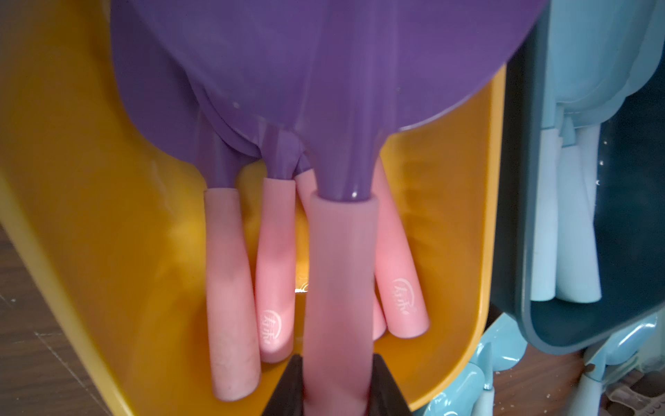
Looking at this frame, how far are the fingertips from the purple shovel at [158, 97]? Report lengths in centimeters.
12.6 cm
How far is the yellow box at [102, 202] in front of your fingers, counting only the direction they point? Report lengths in centimeters.
2.0 cm
What vertical correction in the tool frame aligns the tool tip with the yellow box? Report lengths in centimeters.
5.3 cm up
I need to center on the yellow box. Shift left or right?
Left
